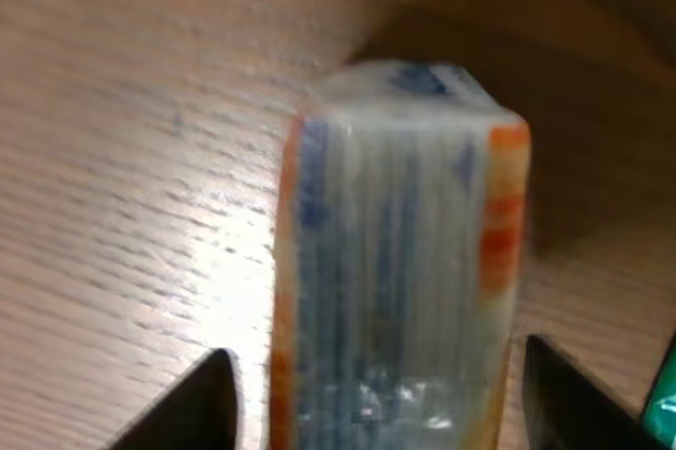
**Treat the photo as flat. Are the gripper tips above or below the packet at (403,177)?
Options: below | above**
below

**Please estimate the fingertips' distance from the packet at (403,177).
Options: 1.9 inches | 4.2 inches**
1.9 inches

